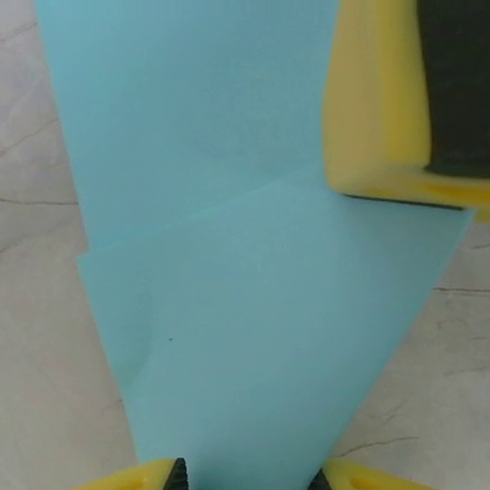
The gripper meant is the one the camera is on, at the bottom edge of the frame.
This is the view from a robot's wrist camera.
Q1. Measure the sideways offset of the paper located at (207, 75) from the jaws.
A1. 0.009 m to the left

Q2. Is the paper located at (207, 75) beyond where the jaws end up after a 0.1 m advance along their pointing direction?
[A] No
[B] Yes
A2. A

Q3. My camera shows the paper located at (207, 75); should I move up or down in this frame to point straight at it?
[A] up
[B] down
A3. A

